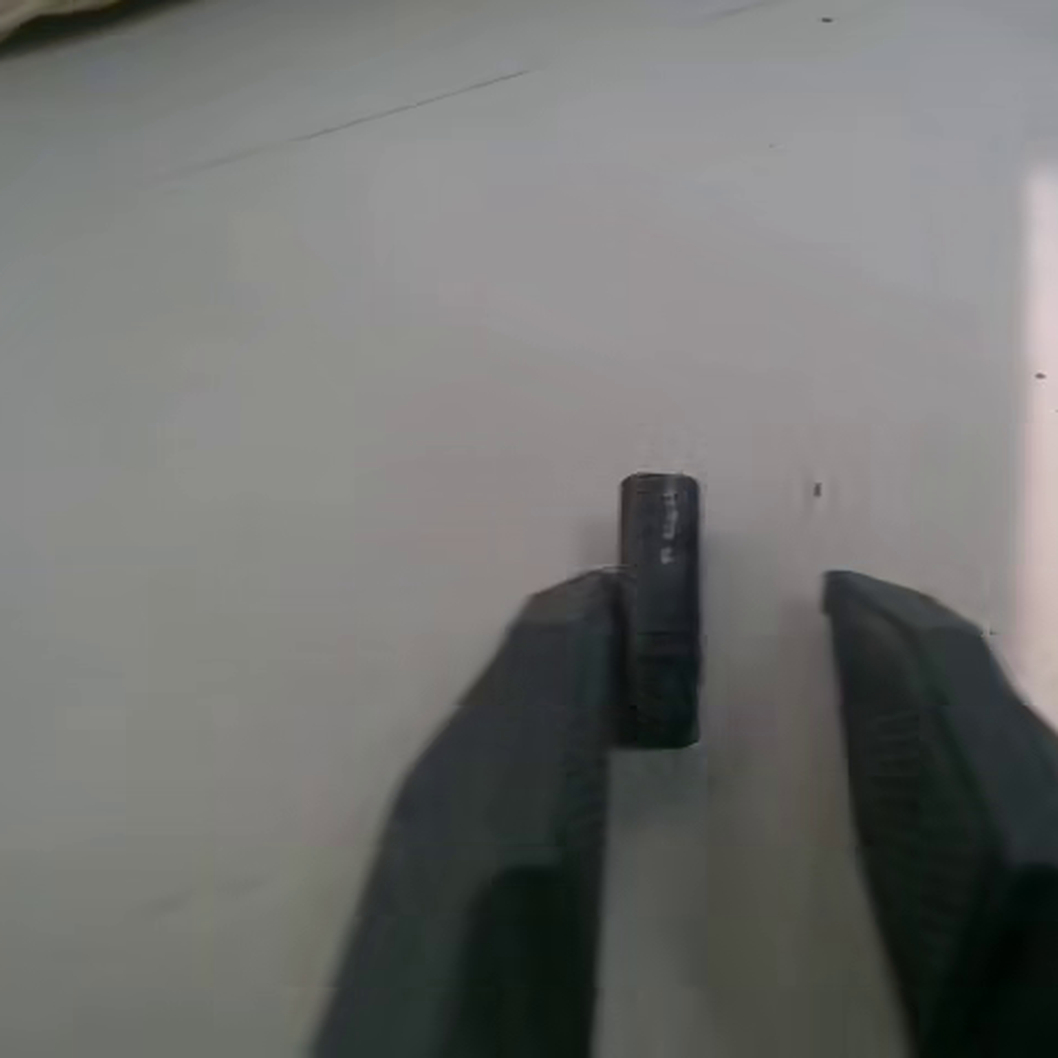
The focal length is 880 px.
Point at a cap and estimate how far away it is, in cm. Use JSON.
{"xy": [660, 609], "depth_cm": 9.1}
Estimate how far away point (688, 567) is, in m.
0.097
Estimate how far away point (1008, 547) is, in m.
0.109
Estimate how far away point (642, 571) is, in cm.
9.4
